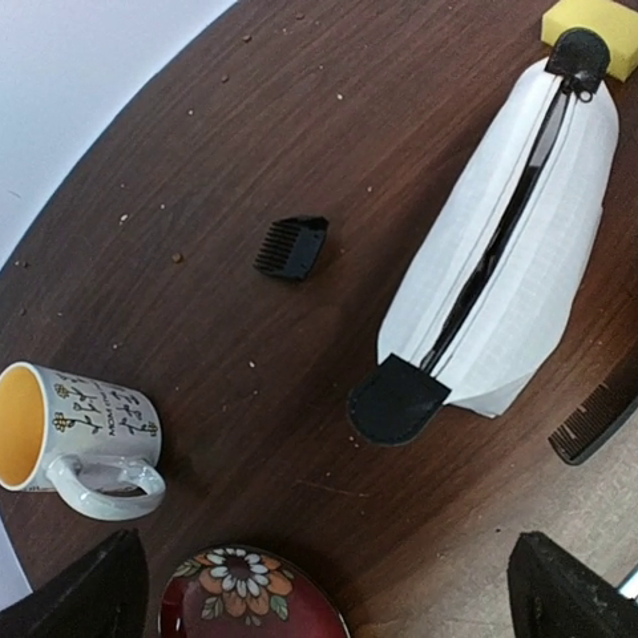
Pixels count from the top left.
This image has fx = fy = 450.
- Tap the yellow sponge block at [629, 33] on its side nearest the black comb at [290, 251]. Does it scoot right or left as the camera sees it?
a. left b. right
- b
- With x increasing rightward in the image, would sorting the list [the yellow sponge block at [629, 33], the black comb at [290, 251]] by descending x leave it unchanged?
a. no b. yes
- b
